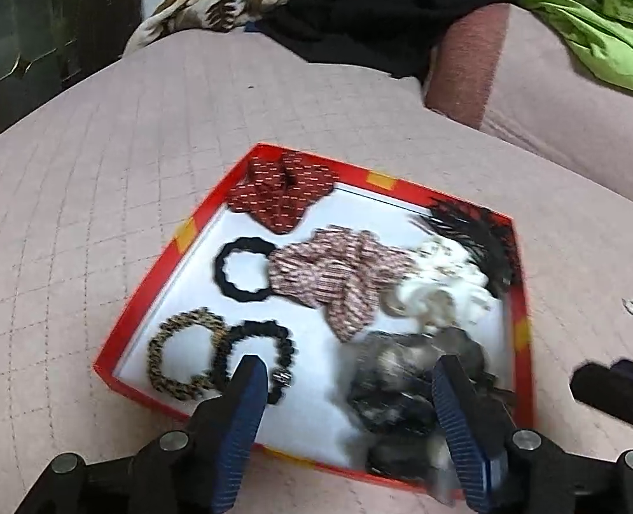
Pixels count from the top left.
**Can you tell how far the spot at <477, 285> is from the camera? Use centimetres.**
27.1

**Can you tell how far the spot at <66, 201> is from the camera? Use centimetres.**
33.0

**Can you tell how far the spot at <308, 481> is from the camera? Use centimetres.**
19.2

